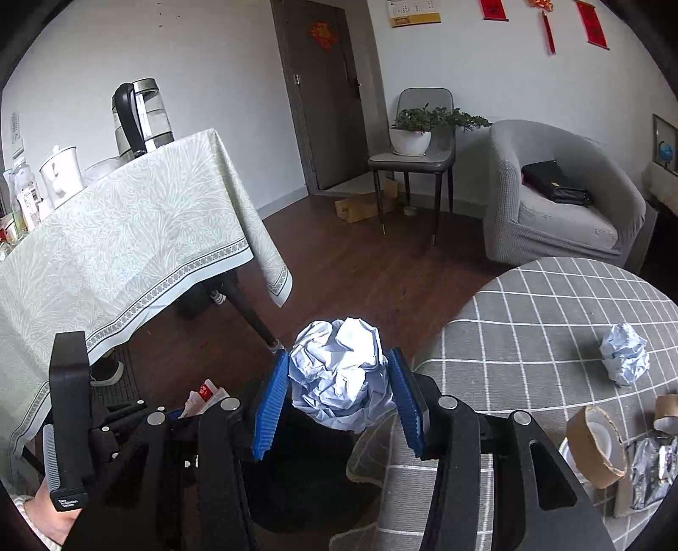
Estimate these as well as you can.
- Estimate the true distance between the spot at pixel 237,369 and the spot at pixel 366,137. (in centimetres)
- 262 centimetres
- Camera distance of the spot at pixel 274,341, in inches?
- 31 inches
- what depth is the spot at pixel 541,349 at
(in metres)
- 0.16 metres
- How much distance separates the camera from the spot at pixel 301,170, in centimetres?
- 214 centimetres
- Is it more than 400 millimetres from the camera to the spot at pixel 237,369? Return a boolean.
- true
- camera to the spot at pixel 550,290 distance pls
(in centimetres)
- 21 centimetres
